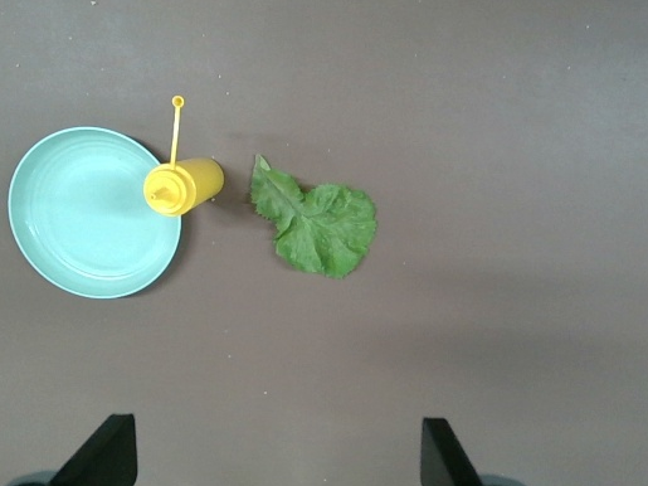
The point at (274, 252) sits 23 inches from the camera.
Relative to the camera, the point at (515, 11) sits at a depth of 21 inches.
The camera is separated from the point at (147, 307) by 24 inches.
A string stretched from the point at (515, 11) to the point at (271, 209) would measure 14 inches.
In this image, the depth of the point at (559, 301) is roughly 24 inches.
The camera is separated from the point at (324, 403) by 25 inches.
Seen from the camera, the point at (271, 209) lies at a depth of 22 inches.
